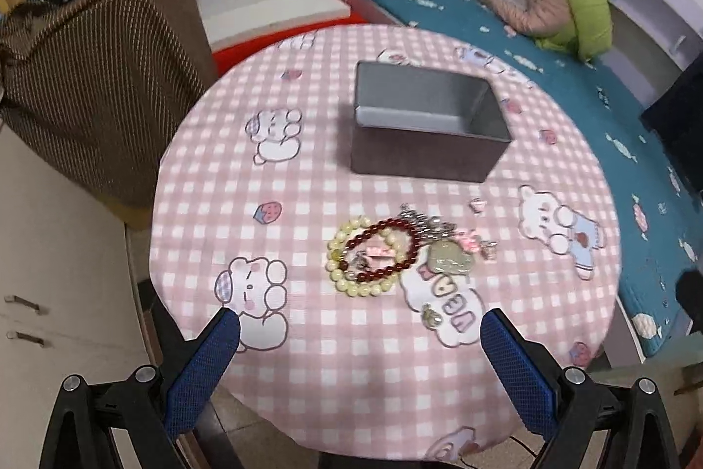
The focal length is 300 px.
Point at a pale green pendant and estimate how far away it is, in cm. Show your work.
Pixel: (450, 258)
Endpoints: (448, 274), (450, 239)
Apparent size = sqrt((450 - 448)**2 + (274 - 239)**2) = 35 px
Physical size ~ 3.1 cm
Depth = focal length * physical size / apparent size = 300 * 3.1 / 35 = 26.6 cm
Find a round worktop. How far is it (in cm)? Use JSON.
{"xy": [311, 377], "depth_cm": 20.7}
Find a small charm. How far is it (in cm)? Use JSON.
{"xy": [430, 314], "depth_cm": 23.4}
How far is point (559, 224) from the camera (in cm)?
28.2
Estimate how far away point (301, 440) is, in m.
0.18
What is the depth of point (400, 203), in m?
0.28
